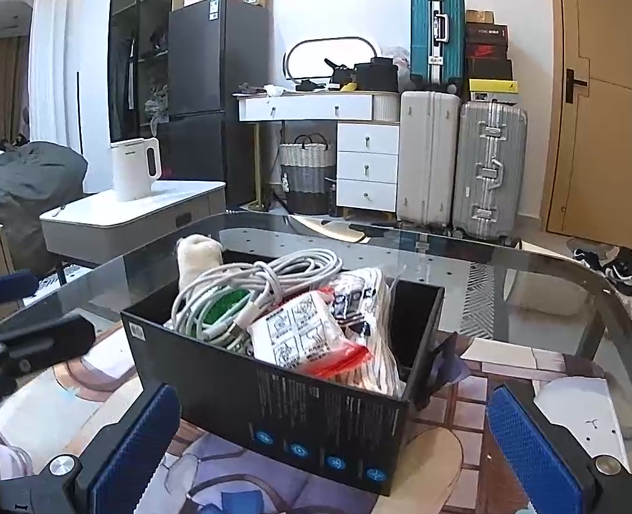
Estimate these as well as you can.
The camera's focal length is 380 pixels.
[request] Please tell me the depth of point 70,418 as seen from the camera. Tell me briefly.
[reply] 21.1 centimeters or so.
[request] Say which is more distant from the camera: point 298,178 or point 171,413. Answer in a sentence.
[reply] Point 298,178 is farther.
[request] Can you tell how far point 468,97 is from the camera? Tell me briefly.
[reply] About 173.9 centimeters from the camera.
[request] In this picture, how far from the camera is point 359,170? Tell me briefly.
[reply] Depth: 204.4 centimeters.
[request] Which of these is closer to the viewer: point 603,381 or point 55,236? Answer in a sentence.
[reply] Point 603,381 is in front.
